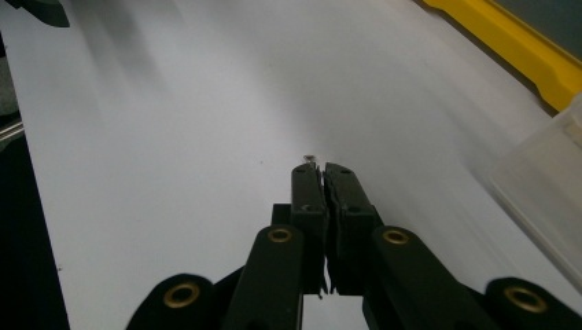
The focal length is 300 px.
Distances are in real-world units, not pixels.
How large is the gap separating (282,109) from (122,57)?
13.7 centimetres

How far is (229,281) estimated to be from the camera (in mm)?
65

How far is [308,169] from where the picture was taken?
101 mm

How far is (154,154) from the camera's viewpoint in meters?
0.19

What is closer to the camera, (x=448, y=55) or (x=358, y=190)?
(x=358, y=190)

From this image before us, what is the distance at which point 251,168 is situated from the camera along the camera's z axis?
0.18m

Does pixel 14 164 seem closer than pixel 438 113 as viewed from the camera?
No

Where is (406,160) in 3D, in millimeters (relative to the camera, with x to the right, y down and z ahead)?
(68, -3, 173)

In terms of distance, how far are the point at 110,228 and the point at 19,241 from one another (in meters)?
0.07

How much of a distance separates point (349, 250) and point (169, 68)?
200 mm

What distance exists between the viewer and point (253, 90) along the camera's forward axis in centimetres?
20.4

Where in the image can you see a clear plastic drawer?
[548, 186]

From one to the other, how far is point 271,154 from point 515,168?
13.9 cm

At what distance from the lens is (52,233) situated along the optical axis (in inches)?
7.12

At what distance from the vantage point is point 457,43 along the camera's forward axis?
199mm

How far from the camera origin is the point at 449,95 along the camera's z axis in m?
0.19

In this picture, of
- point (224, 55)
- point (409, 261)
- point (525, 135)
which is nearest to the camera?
point (409, 261)

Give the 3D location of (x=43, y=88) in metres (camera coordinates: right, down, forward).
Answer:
(-0.188, -0.059, 0.225)
